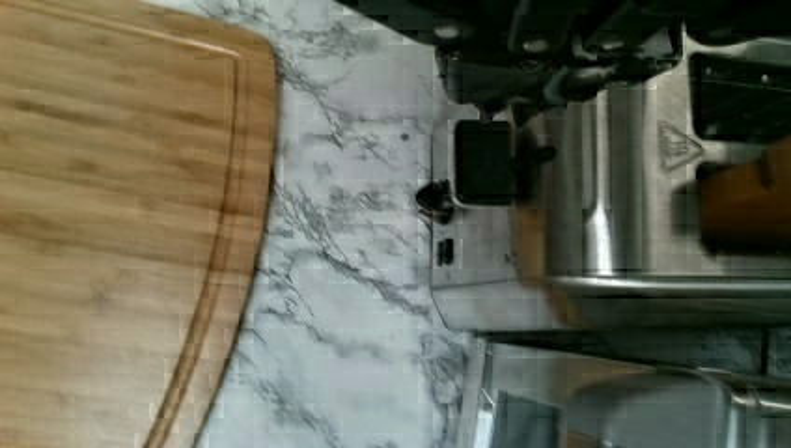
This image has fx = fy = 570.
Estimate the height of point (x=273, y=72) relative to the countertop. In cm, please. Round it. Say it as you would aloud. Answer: Two centimetres.
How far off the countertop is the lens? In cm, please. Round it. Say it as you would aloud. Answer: Thirty-nine centimetres.
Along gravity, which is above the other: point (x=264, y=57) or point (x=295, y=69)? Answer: Point (x=264, y=57).
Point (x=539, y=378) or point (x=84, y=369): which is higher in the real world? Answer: Point (x=539, y=378).
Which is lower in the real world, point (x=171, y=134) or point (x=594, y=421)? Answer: Point (x=171, y=134).
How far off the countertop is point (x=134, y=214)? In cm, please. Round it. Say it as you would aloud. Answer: Two centimetres.
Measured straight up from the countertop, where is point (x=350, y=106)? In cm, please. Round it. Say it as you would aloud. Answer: Zero centimetres.
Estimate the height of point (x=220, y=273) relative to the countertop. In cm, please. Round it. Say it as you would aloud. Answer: Two centimetres.
